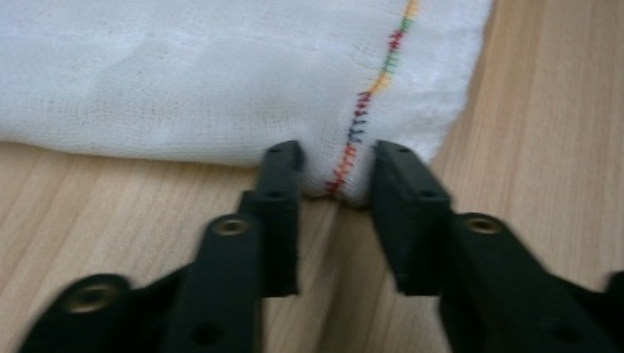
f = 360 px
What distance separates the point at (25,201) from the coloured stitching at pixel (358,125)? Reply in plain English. A straight line from the point at (25,201) to the coloured stitching at pixel (358,125) would be 4.2 inches long.
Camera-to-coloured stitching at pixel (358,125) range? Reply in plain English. The camera's distance to the coloured stitching at pixel (358,125) comes out to 4.1 inches.
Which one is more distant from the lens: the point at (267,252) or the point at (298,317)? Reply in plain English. From the camera's viewpoint, the farther of the point at (267,252) and the point at (298,317) is the point at (298,317).
